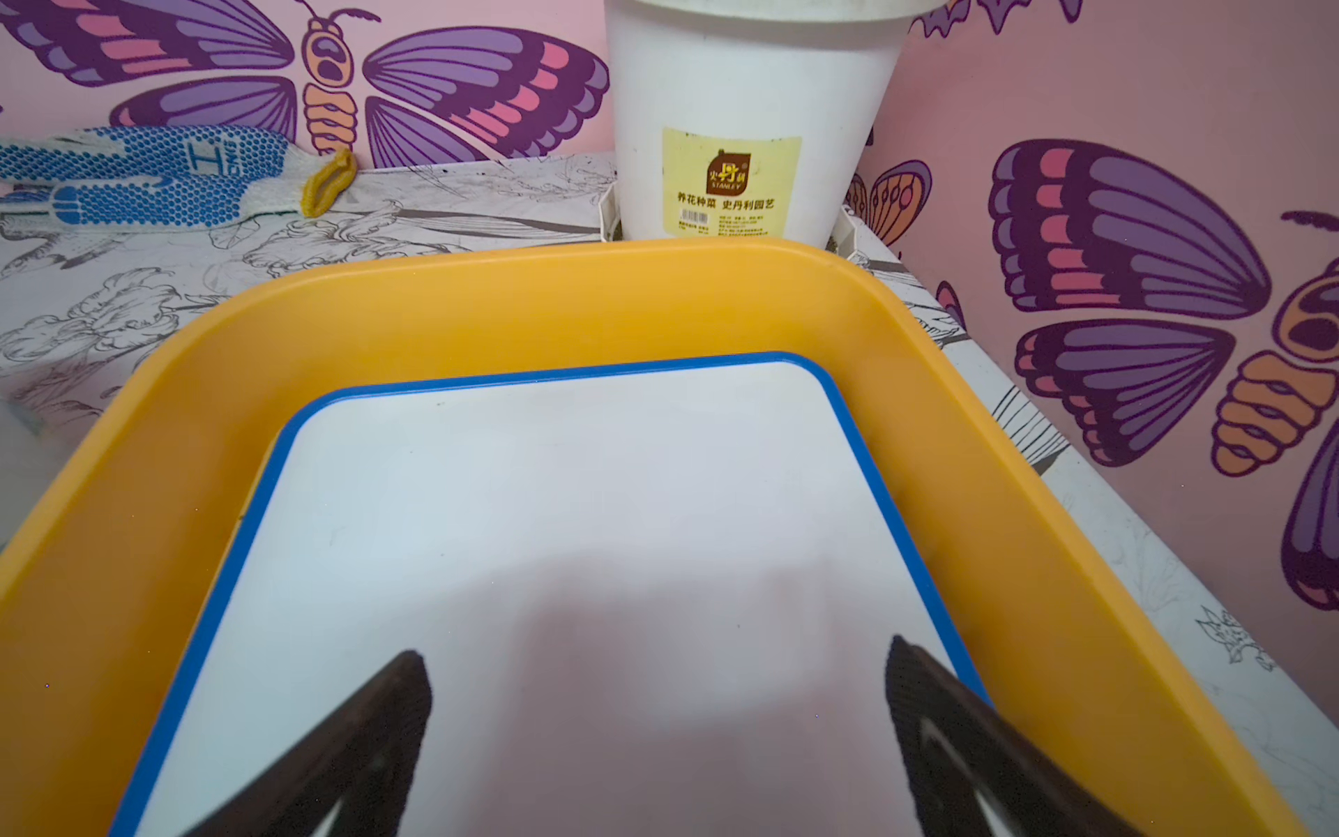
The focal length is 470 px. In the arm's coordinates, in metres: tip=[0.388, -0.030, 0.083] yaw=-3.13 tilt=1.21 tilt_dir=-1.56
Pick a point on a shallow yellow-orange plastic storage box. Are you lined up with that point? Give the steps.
Shallow yellow-orange plastic storage box: at (507, 291)
Where the gripper would land if lowered straight down: (657, 727)
Error right in the picture ≈ -0.060 m
Error up in the picture ≈ 0.131 m
Picture right, in the arm's axes = (cos(yaw), sin(yaw)) = (cos(-3.13), sin(-3.13)) = (-1.000, -0.012)
Picture up, in the arm's axes = (-sin(yaw), cos(yaw)) = (0.012, -1.000)
Move = error right · picture right + error up · picture up = -0.060 · (-1.000, -0.012) + 0.131 · (0.012, -1.000) = (0.062, -0.130) m
Target = tip + move = (0.388, -0.030) + (0.062, -0.130) = (0.450, -0.160) m
Distance to move = √(0.062² + (-0.130)²) = 0.144 m
Lined up (within 0.02 m)? 0.144 ≥ 0.02, so no
